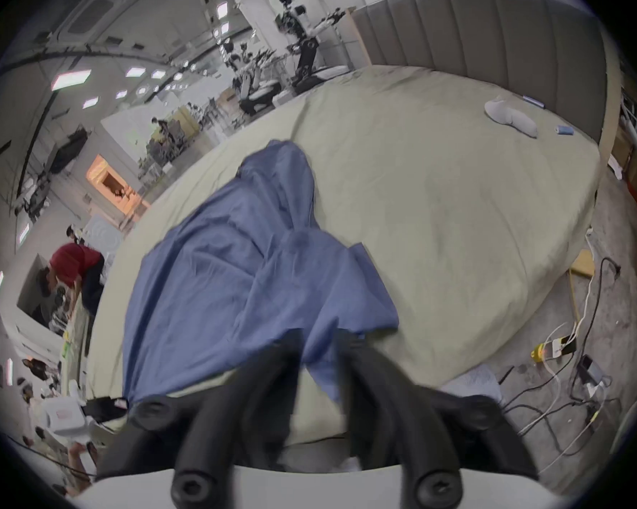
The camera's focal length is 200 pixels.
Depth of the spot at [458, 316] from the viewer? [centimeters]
Roughly 15.3 cm.

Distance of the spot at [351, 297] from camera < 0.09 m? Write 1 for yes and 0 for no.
0

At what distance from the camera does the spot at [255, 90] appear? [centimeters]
It's 307.0 cm away.

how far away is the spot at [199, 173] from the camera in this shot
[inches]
28.8 in, roughly.

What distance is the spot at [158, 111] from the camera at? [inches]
Approximately 163.6 in.

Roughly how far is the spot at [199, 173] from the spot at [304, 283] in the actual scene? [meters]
About 0.800 m.

